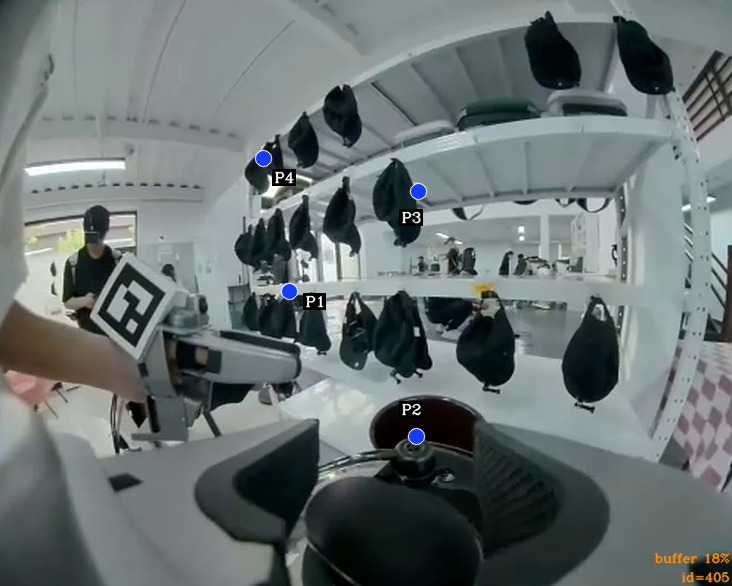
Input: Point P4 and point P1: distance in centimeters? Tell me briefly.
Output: 75.5 centimetres or so.
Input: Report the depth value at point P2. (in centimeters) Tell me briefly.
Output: It's about 43.3 centimetres away.
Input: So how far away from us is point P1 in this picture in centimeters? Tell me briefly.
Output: 109.9 centimetres from the camera.
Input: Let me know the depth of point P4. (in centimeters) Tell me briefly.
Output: Depth: 111.1 centimetres.
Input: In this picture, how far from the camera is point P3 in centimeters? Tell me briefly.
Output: Around 98.3 centimetres.
